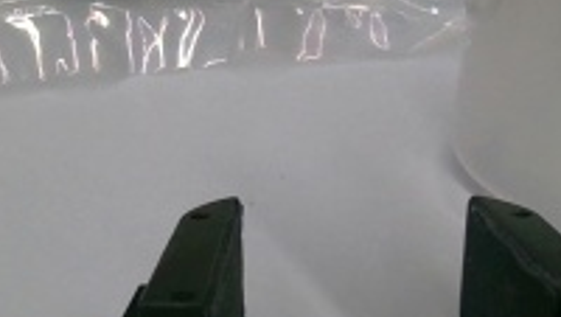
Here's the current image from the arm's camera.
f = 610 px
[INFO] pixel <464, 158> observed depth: 174 mm
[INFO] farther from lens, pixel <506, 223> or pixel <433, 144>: pixel <433, 144>
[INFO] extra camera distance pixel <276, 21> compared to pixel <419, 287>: 75 mm
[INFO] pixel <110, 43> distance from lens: 217 mm
